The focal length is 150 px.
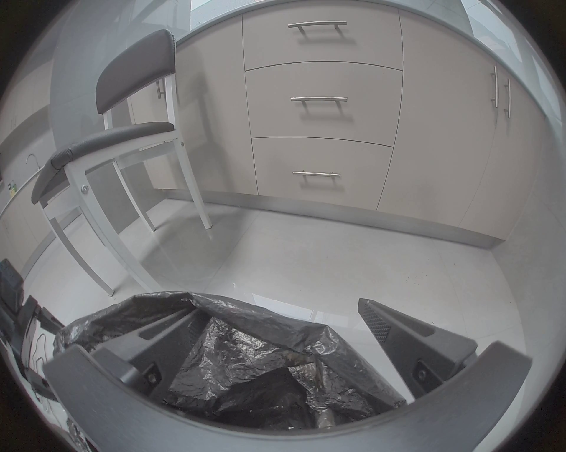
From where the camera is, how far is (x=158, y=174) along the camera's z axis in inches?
27.98

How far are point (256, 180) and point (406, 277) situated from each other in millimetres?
629

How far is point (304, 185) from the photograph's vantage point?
52.3 centimetres

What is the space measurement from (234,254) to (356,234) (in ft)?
1.511

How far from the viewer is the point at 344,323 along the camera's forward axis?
315mm

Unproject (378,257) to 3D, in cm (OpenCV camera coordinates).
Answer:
(32.9, 10.7, 46.6)

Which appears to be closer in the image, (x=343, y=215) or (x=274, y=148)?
(x=274, y=148)

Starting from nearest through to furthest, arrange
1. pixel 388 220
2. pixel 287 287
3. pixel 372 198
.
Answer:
pixel 287 287 < pixel 372 198 < pixel 388 220

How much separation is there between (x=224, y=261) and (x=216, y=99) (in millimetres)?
564

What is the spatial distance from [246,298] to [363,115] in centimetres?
59.4

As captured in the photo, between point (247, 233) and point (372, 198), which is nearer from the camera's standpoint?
point (372, 198)

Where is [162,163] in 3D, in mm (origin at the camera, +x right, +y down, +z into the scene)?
(-650, -339, 650)

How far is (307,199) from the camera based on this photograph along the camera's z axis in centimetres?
55.2

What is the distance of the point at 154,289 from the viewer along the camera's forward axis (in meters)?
0.392

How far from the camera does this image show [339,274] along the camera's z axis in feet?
1.403

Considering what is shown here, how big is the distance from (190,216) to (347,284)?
76.5 cm

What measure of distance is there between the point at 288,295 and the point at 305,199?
336 mm

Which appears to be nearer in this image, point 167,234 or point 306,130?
point 306,130

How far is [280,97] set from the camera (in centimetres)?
36.4

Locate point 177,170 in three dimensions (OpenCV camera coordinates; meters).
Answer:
(-0.532, -0.281, 0.650)

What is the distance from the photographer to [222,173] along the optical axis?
23.31 inches

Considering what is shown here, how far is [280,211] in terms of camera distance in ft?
2.301

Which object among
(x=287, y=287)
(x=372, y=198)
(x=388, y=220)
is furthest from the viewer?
(x=388, y=220)
